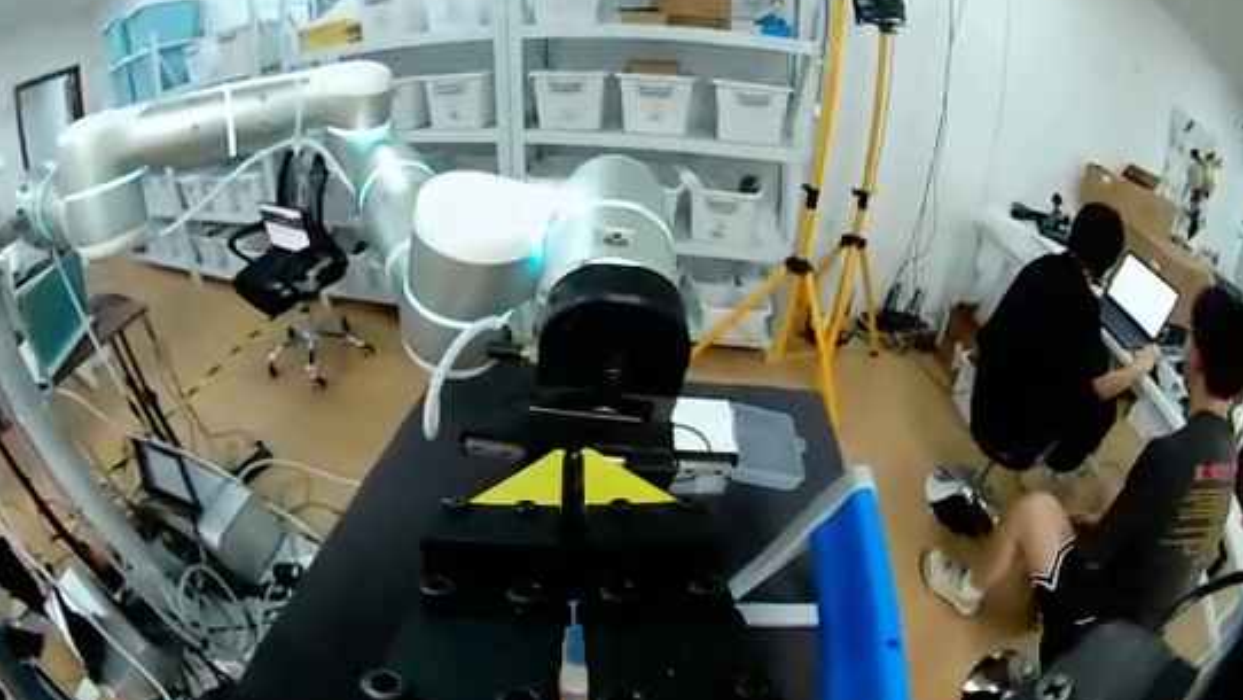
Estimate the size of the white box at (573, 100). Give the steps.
Real size ≈ 24.4 cm
Endpoints: (537, 100), (602, 100)
Size in pixels = 602 − 537 = 65 px
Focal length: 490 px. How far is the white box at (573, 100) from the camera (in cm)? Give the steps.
Depth = focal length × real size / size in pixels = 490 × 24.4 / 65 = 183.9 cm
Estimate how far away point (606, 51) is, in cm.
202.1
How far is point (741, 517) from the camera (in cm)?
55.8
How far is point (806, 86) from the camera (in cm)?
164.9
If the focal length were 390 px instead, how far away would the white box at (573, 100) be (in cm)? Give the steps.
Depth = focal length × real size / size in pixels = 390 × 24.4 / 65 = 146.4 cm
